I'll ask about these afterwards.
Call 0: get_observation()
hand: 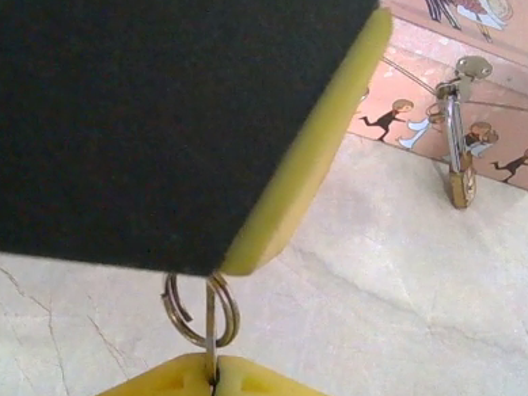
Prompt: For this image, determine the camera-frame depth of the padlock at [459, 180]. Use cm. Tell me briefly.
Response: Around 35.0 centimetres.

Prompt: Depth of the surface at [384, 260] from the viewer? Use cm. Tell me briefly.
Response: About 30.4 centimetres.

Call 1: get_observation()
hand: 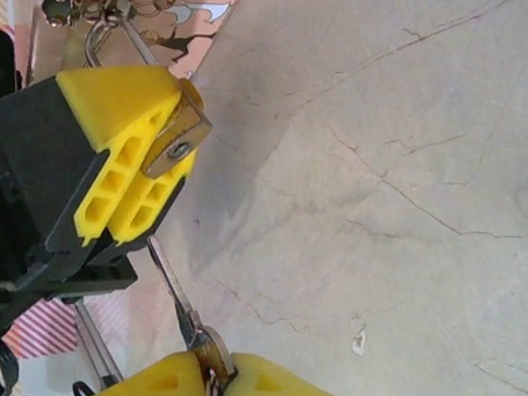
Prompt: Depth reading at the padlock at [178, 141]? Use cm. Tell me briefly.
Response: Around 18.2 centimetres.

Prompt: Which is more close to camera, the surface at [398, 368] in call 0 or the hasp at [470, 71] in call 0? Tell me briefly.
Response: That would be the surface at [398, 368] in call 0.

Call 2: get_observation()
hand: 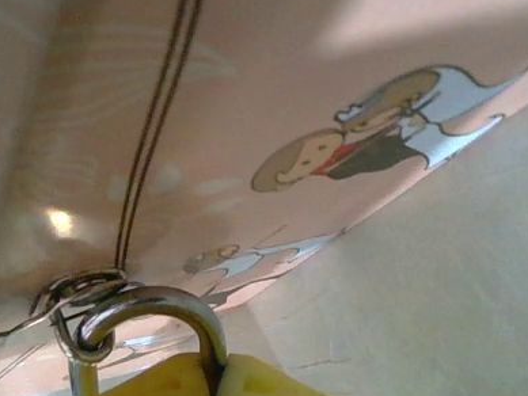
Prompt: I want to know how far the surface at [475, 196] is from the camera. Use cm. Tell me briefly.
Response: It's about 8.9 centimetres away.

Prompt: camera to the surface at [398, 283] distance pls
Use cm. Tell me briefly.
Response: Approximately 10.2 centimetres.

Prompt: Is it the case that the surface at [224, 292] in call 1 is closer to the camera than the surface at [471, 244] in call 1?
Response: Nope.

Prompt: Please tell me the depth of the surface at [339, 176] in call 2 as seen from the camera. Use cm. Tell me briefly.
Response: It's about 8.5 centimetres away.

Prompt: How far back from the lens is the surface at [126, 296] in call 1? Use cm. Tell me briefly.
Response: Depth: 44.1 centimetres.

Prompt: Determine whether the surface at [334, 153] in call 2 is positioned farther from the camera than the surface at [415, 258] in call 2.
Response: Nope.

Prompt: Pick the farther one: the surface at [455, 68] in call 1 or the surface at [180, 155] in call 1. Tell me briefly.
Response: The surface at [180, 155] in call 1.

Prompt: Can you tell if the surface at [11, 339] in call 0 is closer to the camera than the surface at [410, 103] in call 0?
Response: Yep.

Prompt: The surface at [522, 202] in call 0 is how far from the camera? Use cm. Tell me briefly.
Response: Its depth is about 40.3 centimetres.

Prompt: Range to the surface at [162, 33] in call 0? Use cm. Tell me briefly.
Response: I'd estimate 4.3 centimetres.

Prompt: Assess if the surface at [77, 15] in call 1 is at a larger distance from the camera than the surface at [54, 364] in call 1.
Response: Nope.

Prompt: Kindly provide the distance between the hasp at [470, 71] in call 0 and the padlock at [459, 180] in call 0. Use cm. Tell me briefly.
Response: It comes to 6.8 centimetres.

